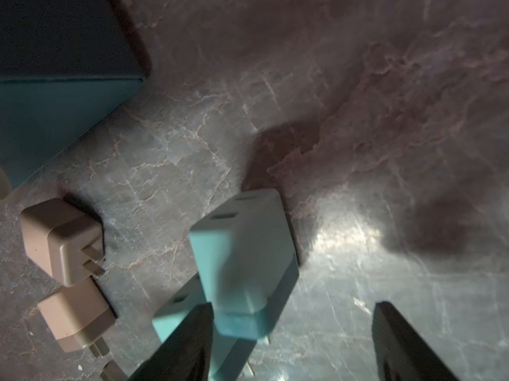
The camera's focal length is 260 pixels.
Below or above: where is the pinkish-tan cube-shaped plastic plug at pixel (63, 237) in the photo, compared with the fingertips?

above

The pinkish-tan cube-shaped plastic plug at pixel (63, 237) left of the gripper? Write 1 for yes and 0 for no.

1

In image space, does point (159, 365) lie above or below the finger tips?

below

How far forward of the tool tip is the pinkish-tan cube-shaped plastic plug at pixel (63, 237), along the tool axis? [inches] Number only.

2.7

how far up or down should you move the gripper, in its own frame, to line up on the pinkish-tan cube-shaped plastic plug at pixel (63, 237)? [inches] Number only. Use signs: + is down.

0.9

